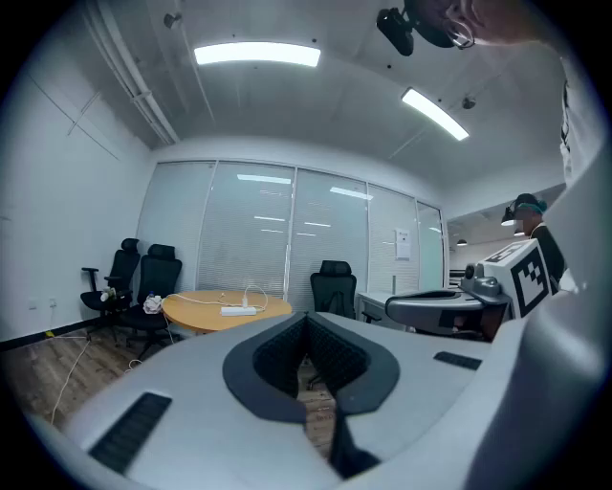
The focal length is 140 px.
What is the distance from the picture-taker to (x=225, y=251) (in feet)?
5.010

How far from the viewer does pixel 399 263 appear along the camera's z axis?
195.5 centimetres

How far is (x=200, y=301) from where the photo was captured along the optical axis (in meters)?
0.867

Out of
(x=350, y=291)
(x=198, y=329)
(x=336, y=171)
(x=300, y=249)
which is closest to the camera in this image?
(x=198, y=329)

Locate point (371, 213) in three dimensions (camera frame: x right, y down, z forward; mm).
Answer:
(959, -416, 1959)

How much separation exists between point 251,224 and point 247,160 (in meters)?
0.894

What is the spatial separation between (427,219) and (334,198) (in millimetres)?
2012

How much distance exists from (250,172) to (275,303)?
1.596m

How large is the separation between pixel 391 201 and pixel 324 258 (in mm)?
1490

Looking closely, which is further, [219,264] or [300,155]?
[300,155]

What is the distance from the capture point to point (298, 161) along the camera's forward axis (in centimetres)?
184.8

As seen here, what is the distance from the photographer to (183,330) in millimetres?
1236

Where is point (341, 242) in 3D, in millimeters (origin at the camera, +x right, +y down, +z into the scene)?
(467, 0, 1804)

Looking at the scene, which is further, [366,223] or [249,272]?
[366,223]

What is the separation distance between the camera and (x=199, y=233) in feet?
4.872

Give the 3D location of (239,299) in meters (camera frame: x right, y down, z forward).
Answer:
(-0.584, 0.503, 1.167)

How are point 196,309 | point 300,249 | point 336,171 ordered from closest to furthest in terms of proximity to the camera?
1. point 196,309
2. point 300,249
3. point 336,171

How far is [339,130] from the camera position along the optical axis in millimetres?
2062

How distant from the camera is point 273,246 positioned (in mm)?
1640

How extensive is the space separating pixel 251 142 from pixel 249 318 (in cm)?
217.5

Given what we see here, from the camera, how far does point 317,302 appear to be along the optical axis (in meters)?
1.382

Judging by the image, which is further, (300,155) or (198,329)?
(300,155)

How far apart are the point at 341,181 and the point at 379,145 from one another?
4.142 feet
